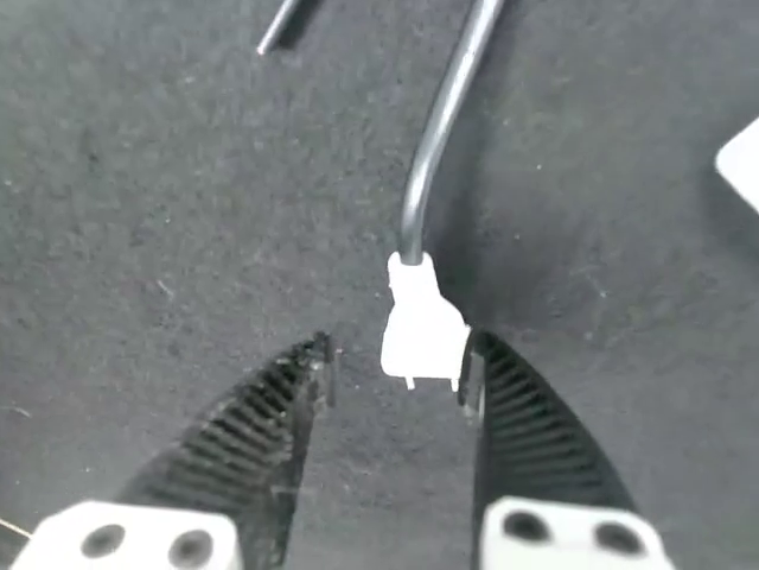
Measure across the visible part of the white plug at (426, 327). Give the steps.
Actual size ≈ 2.8 cm
Edge pixels: (423, 376), (432, 260)
Size in the image = √((432 − 423)² + (376 − 260)²) = 116 px
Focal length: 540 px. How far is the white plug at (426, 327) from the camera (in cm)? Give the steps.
Distance from the camera = focal length × actual size / size in the image = 540 × 2.8 / 116 = 13.0 cm
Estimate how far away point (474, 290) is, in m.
0.14
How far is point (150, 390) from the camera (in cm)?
17.6
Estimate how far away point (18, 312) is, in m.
0.16
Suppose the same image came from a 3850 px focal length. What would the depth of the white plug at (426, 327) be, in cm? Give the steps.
Distance from the camera = focal length × actual size / size in the image = 3850 × 2.8 / 116 = 92.9 cm
